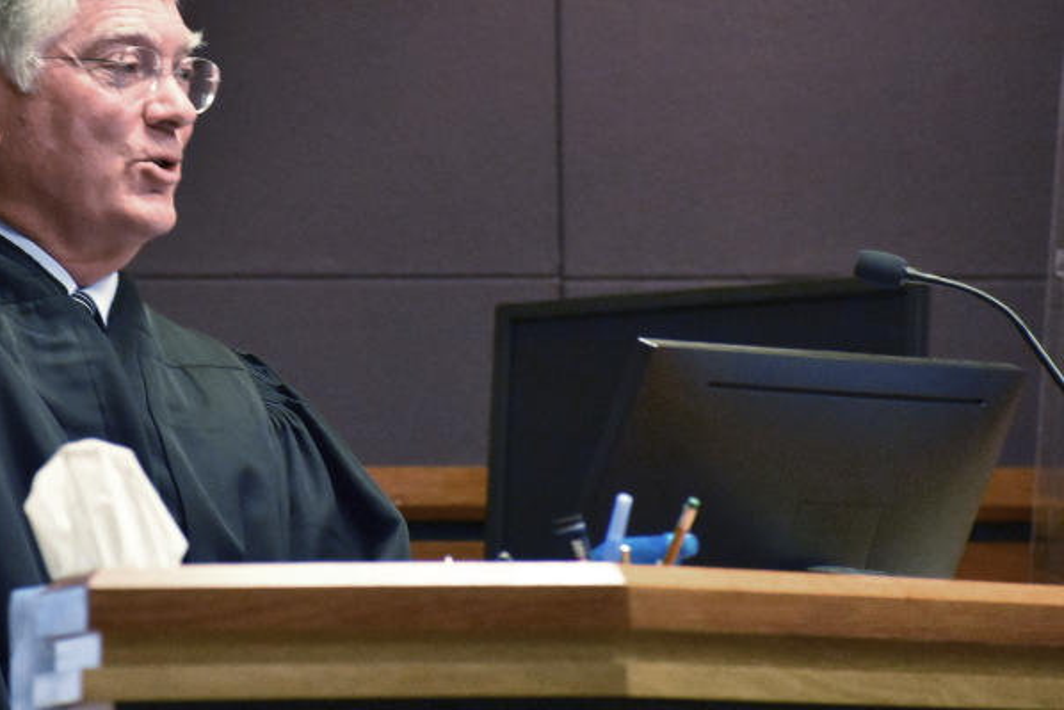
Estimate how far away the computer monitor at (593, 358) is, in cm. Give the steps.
Edges: (491, 391), (928, 352)
Actual span across the line of sight ≈ 31.6 cm
Span in pixels = √((928 - 491)² + (391 - 352)²) = 439 px
Focal length ≈ 7780 px
Depth = focal length · actual span / span in pixels = 7780 · 31.6 / 439 = 560.0 cm
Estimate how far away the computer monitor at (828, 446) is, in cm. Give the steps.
Edges: (602, 445), (992, 473)
Actual span across the line of sight ≈ 26.3 cm
Span in pixels = √((992 - 602)² + (473 - 445)²) = 391 px
Depth = focal length · actual span / span in pixels = 7780 · 26.3 / 391 = 523.3 cm
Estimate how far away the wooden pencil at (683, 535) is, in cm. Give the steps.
Edges: (697, 497), (674, 565)
Actual span across the line of sight ≈ 4.7 cm
Span in pixels = √((697 - 674)² + (565 - 497)²) = 72 px
Depth = focal length · actual span / span in pixels = 7780 · 4.7 / 72 = 507.9 cm
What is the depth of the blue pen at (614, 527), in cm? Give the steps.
Edges: (625, 492), (606, 561)
Actual span across the line of sight ≈ 4.7 cm
Span in pixels = √((625 - 606)² + (561 - 492)²) = 72 px
Depth = focal length · actual span / span in pixels = 7780 · 4.7 / 72 = 507.9 cm
